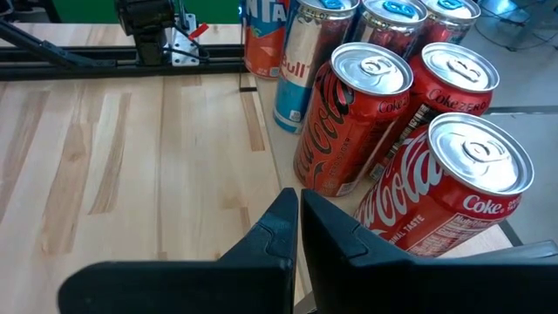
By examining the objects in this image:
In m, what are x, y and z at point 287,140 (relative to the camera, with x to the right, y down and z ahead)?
(0.010, -0.013, 0.292)

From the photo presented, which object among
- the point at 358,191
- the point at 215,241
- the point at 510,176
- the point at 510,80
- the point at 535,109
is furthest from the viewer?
the point at 510,80

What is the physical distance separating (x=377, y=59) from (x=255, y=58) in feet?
0.56

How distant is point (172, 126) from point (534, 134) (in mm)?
2350

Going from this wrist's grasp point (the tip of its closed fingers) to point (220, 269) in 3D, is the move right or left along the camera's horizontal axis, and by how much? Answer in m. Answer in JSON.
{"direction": "left", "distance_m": 0.017}

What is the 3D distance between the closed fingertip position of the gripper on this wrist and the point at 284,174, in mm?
162

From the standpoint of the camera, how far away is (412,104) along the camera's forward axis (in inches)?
7.87

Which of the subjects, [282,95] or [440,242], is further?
[282,95]

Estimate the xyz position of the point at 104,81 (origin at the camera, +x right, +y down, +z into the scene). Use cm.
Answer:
(-32.0, -13.3, 51.9)

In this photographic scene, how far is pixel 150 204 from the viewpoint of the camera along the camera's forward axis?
1.274 ft

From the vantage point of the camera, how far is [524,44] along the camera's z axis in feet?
8.71

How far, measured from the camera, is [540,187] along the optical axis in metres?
1.59

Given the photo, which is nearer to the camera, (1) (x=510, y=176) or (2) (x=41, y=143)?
(1) (x=510, y=176)

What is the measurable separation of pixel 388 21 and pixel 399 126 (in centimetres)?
7.7

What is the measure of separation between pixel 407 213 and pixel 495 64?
2937 mm

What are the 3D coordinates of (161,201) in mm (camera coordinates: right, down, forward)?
(-161, 67, 393)

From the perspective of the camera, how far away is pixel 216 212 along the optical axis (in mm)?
393

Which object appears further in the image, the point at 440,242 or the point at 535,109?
the point at 535,109

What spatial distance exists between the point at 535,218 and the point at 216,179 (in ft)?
5.89

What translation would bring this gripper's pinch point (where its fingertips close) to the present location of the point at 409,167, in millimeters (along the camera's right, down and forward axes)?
(62, -11, 46)

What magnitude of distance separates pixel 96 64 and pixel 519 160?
0.61 metres

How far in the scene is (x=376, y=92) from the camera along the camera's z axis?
16.8cm

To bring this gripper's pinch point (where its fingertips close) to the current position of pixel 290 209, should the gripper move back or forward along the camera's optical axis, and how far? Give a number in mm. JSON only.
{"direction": "back", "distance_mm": 25}

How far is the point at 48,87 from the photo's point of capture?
493mm

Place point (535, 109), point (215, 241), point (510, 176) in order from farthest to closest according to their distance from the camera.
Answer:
point (535, 109) → point (215, 241) → point (510, 176)

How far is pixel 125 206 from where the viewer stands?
0.38 metres

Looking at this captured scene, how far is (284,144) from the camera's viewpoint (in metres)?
0.29
